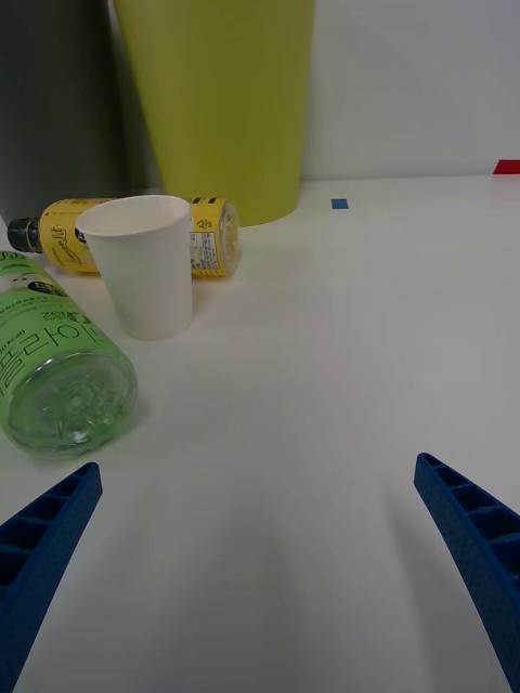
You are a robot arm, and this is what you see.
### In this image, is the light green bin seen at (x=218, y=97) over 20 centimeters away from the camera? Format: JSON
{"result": true}

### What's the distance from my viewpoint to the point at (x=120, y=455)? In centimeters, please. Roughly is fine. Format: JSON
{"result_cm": 22}

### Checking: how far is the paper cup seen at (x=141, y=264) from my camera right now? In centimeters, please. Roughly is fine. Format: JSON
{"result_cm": 25}

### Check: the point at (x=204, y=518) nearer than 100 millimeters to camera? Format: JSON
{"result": false}

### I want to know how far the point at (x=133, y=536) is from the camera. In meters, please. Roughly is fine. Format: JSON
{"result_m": 0.18}

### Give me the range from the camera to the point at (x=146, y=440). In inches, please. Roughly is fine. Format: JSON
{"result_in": 9}

